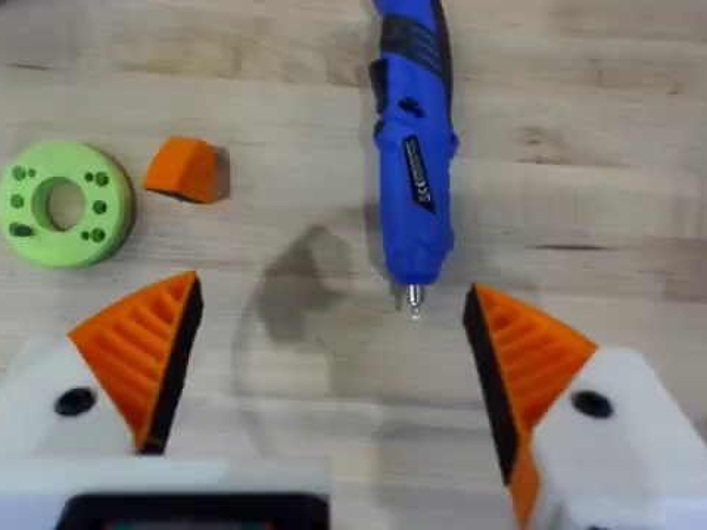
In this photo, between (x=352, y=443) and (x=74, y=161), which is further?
(x=352, y=443)

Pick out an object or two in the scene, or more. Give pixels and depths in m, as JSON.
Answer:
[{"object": "blue screwdriver", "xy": [413, 147], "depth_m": 0.343}]

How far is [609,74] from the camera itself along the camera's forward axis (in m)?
0.39

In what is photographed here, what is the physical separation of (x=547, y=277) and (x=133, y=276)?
29.6cm

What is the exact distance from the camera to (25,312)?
14.88 inches

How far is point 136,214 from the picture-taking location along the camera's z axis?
379 mm

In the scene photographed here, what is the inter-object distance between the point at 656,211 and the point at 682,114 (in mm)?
71

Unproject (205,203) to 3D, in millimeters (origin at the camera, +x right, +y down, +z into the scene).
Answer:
(-102, -42, 363)

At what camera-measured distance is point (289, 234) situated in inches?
15.11

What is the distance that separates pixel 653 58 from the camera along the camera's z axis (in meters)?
0.39

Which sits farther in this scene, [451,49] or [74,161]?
[451,49]

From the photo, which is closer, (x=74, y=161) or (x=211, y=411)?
(x=74, y=161)

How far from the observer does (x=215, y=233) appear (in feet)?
1.25

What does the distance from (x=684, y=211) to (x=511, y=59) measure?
0.531 ft

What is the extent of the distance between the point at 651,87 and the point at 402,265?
0.22 metres

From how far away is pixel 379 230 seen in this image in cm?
38.6

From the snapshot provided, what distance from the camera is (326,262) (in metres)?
0.39

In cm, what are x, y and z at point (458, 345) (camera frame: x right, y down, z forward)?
(7.4, 5.7, 39.1)
